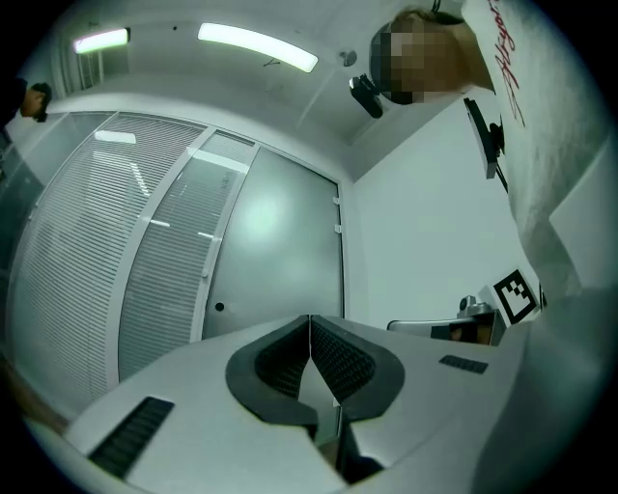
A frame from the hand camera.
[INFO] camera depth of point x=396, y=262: 0.95 m.
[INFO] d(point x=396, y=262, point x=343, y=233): 0.50 m.
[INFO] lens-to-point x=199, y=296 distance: 0.57 m.
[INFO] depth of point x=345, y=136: 1.93 m.
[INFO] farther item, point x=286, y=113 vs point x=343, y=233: Point x=286, y=113.
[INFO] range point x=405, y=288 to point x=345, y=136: 2.27 m.
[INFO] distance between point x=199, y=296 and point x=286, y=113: 2.28 m.
